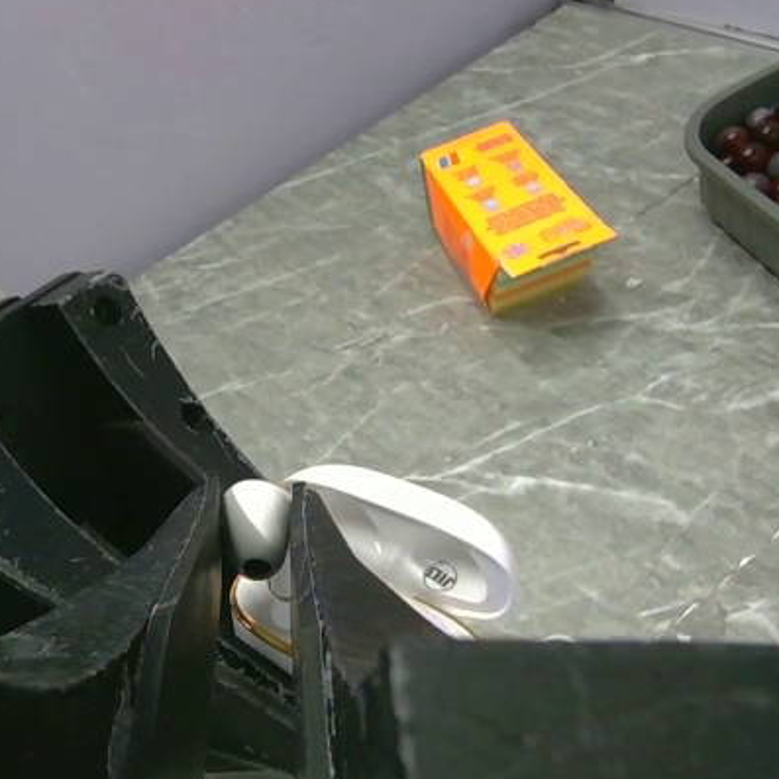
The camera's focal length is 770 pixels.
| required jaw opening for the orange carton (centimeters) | 8.9 |
